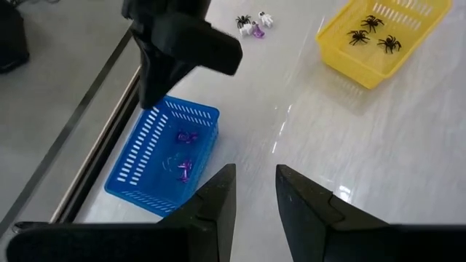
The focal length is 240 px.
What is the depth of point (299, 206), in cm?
7.6
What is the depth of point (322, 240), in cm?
6.2
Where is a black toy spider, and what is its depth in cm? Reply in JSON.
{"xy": [373, 21], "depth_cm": 38.1}
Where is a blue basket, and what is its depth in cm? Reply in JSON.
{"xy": [143, 181], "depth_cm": 35.6}
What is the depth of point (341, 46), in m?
0.378
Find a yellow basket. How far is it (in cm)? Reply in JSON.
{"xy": [410, 17], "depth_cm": 35.5}
